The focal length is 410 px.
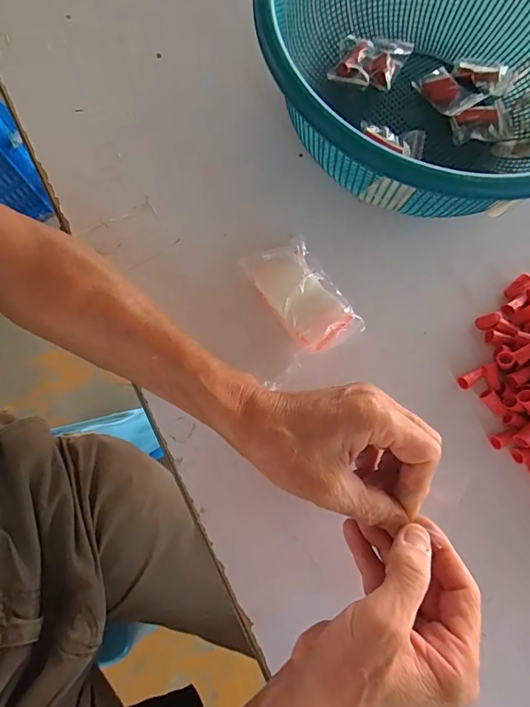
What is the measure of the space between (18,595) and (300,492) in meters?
0.263

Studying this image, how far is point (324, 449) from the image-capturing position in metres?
0.235

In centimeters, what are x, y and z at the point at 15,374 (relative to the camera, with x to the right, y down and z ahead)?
(-68.0, 5.7, 111.9)

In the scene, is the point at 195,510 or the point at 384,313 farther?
the point at 384,313

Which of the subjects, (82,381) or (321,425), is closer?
(321,425)

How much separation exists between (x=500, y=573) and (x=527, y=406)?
0.419 feet

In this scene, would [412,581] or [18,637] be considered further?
[18,637]

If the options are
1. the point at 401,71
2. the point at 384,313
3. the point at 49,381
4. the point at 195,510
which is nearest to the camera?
the point at 195,510

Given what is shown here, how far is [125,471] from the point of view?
410 millimetres

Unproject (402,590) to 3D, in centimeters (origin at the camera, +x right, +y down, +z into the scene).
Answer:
(7.2, 12.5, 21.6)

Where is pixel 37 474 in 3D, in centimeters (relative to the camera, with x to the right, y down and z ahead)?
(-20.4, 10.9, 36.7)

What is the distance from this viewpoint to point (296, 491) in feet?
0.782

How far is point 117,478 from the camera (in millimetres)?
404

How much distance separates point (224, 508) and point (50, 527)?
0.566 ft

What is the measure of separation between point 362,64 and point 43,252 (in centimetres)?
34.0

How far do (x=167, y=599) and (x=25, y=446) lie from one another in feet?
0.668

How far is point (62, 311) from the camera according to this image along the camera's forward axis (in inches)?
10.71

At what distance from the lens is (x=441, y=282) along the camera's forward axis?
0.357m

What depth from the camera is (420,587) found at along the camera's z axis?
218 millimetres

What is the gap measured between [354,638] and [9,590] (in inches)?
11.14

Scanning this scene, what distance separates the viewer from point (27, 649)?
1.085ft

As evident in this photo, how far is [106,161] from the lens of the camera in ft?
1.230

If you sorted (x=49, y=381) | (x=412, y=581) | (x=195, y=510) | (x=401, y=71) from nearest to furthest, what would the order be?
(x=412, y=581)
(x=195, y=510)
(x=401, y=71)
(x=49, y=381)
